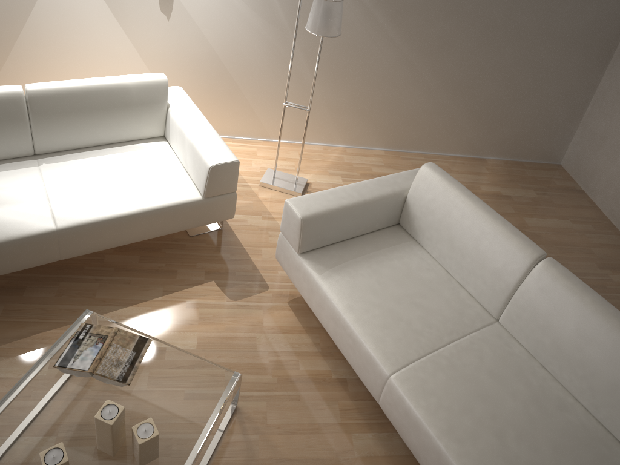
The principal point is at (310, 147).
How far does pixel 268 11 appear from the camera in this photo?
11.4 ft

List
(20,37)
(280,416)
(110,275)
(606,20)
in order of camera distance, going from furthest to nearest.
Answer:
(606,20) > (20,37) > (110,275) > (280,416)

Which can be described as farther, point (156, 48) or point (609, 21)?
point (609, 21)

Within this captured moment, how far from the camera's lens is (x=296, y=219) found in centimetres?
242

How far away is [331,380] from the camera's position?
2377 millimetres

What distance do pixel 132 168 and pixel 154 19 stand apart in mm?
1134

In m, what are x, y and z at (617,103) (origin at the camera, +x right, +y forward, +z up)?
(2.24, 3.86, 0.32)

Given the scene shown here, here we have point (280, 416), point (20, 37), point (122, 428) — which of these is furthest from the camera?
point (20, 37)

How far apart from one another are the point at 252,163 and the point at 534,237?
1966 millimetres

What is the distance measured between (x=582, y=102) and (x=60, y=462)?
406cm

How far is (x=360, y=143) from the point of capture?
4.13m

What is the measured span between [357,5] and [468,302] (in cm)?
204

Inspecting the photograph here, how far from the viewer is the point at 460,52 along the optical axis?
3792 mm

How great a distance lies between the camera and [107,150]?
291 cm

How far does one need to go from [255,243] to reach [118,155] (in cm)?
90

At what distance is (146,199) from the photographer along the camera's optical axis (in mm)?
2624

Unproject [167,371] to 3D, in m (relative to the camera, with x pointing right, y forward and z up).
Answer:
(-0.54, 2.02, -0.85)

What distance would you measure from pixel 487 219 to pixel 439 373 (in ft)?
2.32

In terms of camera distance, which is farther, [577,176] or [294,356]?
[577,176]

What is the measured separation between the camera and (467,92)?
398 cm

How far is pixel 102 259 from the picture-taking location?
276cm

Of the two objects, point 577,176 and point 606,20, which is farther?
point 577,176

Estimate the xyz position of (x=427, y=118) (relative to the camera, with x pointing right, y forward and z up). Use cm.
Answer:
(90, 407, 22)
